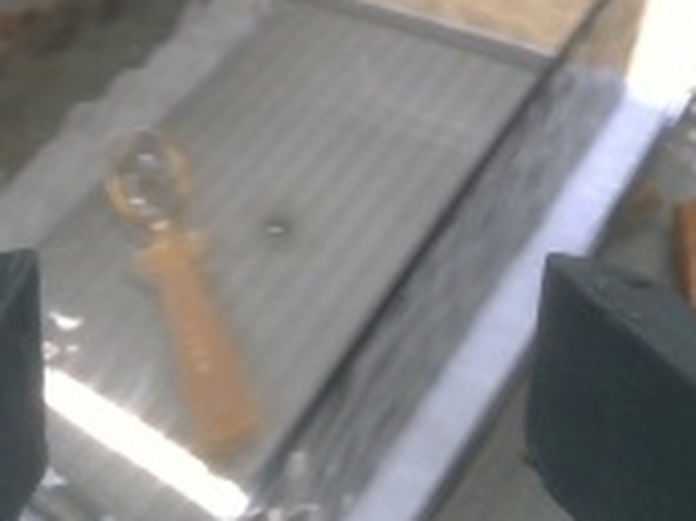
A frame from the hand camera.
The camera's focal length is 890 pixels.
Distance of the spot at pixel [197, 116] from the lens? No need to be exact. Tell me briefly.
352 mm.
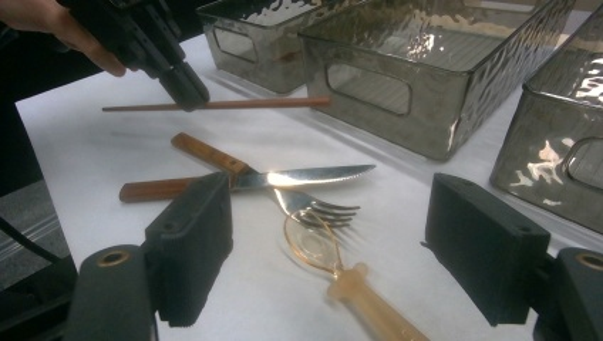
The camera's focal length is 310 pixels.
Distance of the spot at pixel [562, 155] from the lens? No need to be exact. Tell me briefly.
171 mm.
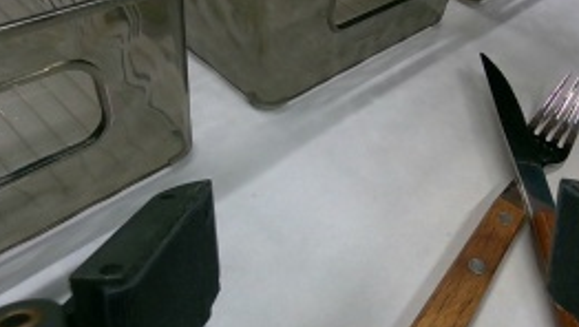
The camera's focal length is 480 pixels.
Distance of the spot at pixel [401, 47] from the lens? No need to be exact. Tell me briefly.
271 mm.
